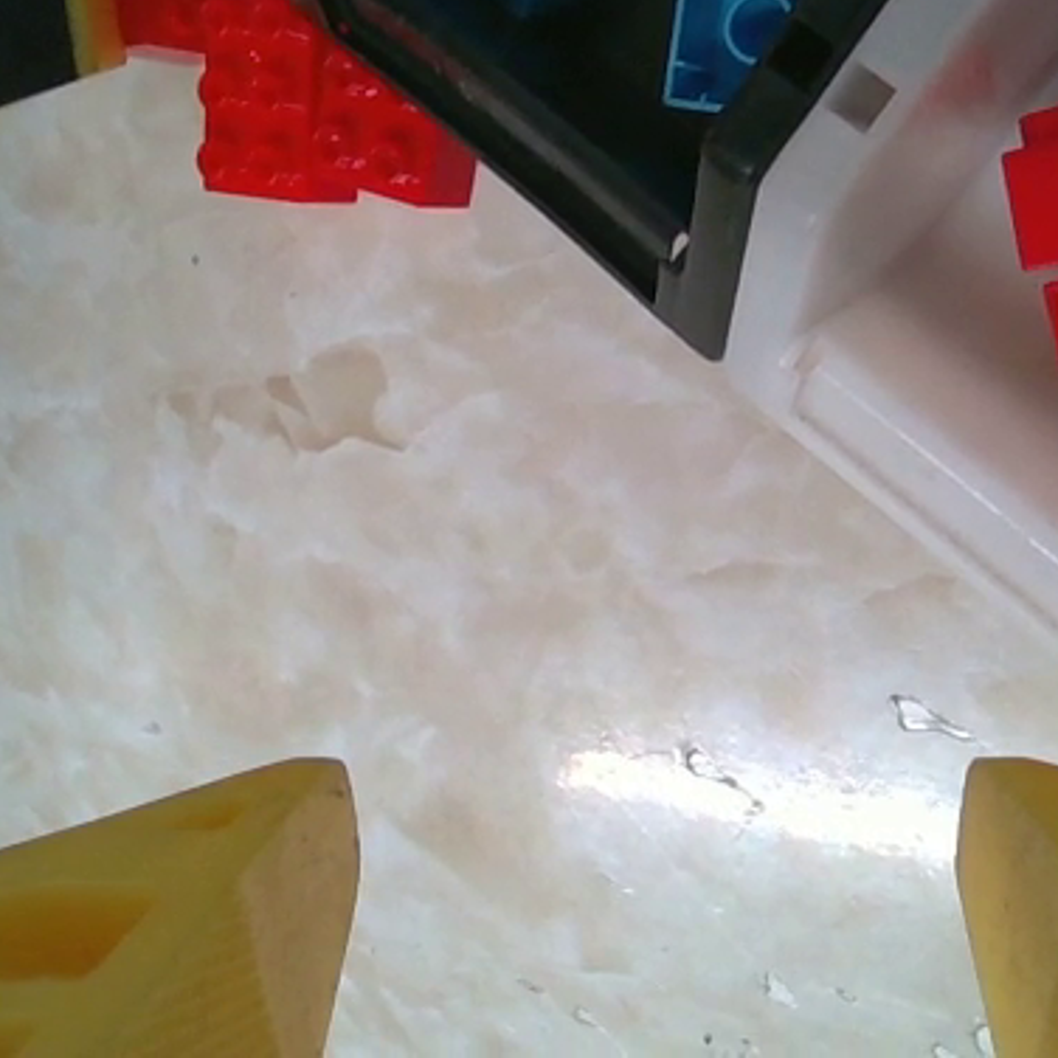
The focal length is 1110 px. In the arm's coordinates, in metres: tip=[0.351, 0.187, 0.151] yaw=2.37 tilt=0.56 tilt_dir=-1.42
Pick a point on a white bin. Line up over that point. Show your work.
White bin: pixel (1017, 524)
Going straight down, the gripper lands at: (927, 533)
Gap right in the image ≈ 0.014 m
Gap up in the image ≈ 0.004 m
Image right, in the arm's axes = (cos(yaw), sin(yaw)) = (cos(2.37), sin(2.37)) = (-0.717, 0.697)
Image up, in the arm's axes = (-sin(yaw), cos(yaw)) = (-0.697, -0.717)
Move = gap right × image right + gap up × image up = 0.014 × (-0.717, 0.697) + 0.004 × (-0.697, -0.717) = (-0.013, 0.007) m
Target = tip + move = (0.351, 0.187) + (-0.013, 0.007) = (0.338, 0.194) m
Length of the move = √((-0.013)² + 0.007²) = 0.015 m
Lined up before moving (within 0.02 m)? 0.015 < 0.02, so yes
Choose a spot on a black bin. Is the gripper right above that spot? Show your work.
Black bin: pixel (569, 130)
Going straight down, the gripper lands at: (927, 533)
Gap right in the image ≈ -0.063 m
Gap up in the image ≈ 0.069 m
Image right, in the arm's axes = (cos(yaw), sin(yaw)) = (cos(2.37), sin(2.37)) = (-0.717, 0.697)
Image up, in the arm's axes = (-sin(yaw), cos(yaw)) = (-0.697, -0.717)
Move = gap right × image right + gap up × image up = -0.063 × (-0.717, 0.697) + 0.069 × (-0.697, -0.717) = (-0.003, -0.093) m
Target = tip + move = (0.351, 0.187) + (-0.003, -0.093) = (0.348, 0.094) m
Length of the move = √((-0.003)² + (-0.093)²) = 0.093 m
Lined up (within 0.02 m)? 0.093 ≥ 0.02, so no
